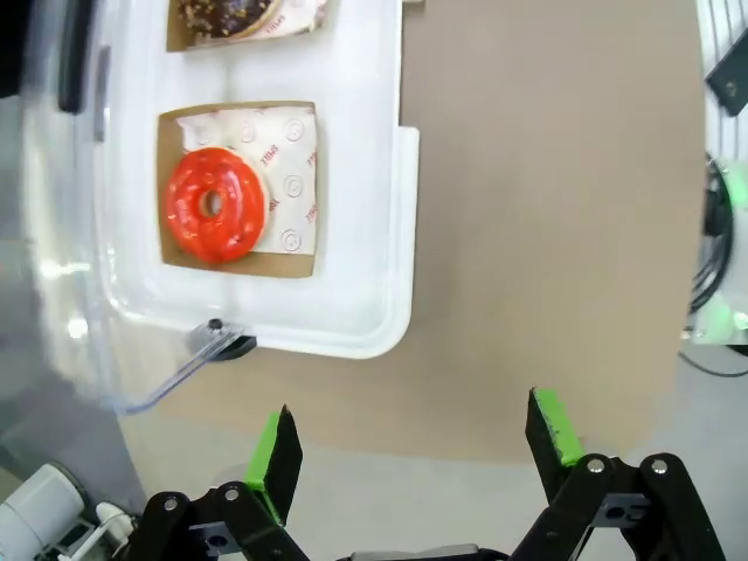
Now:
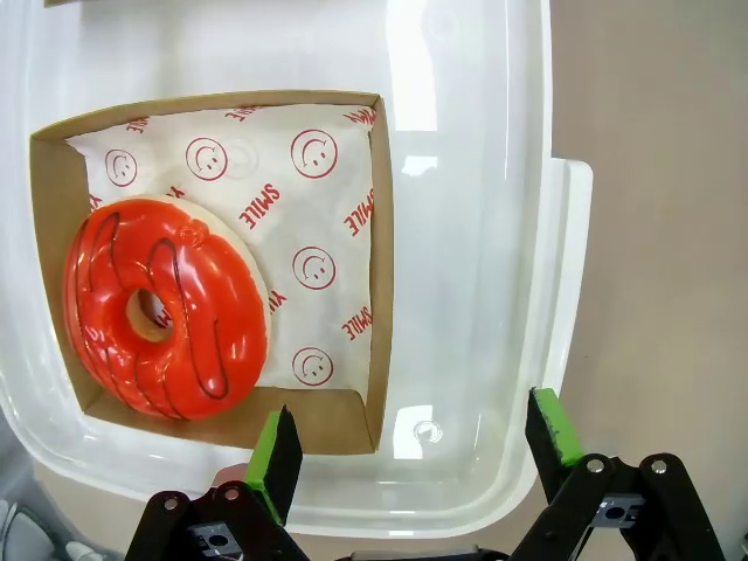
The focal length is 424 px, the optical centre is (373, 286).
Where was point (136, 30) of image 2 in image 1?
[212, 67]
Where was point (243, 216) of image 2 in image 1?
[262, 161]
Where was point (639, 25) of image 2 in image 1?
[474, 49]
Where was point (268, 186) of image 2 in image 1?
[273, 145]
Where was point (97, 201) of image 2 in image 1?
[188, 151]
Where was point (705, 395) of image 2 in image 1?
[560, 294]
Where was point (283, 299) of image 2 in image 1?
[278, 203]
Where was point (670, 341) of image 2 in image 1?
[513, 244]
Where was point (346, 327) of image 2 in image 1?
[307, 217]
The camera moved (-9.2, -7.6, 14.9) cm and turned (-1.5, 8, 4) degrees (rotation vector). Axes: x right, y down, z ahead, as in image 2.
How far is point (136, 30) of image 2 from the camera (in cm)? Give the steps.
In image 1: (212, 67)
Lens distortion: too large to triangulate
Estimated depth ≈ 13.6 cm
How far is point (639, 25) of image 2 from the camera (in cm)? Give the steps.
In image 1: (474, 49)
Lens distortion: too large to triangulate
Estimated depth ≈ 13.3 cm
